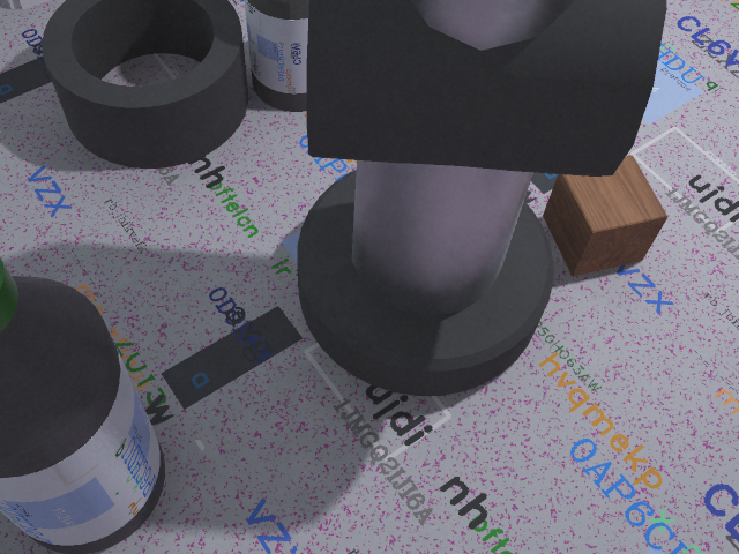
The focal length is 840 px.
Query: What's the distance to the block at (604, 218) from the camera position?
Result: 409 mm.
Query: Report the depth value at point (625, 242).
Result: 423 mm.
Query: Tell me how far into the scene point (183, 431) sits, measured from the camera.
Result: 384 mm.
